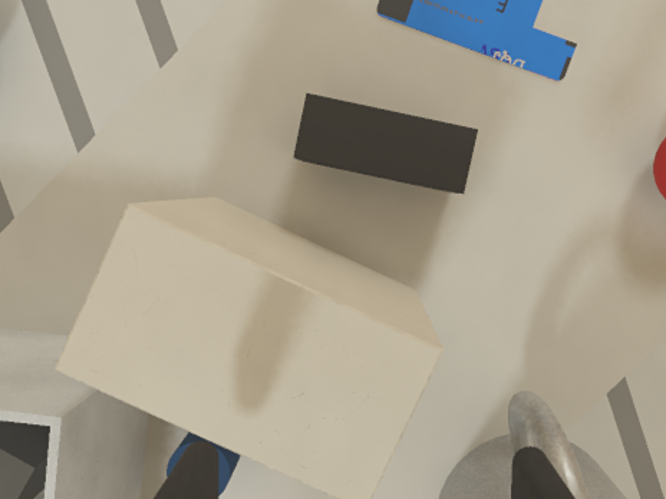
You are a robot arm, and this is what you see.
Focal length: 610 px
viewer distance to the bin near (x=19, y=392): 0.212 meters
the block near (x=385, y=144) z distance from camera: 0.228 meters
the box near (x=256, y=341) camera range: 0.174 meters
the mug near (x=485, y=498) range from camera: 0.237 meters
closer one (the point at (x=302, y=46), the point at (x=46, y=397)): the point at (x=46, y=397)
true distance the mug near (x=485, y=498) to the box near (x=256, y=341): 0.123 meters
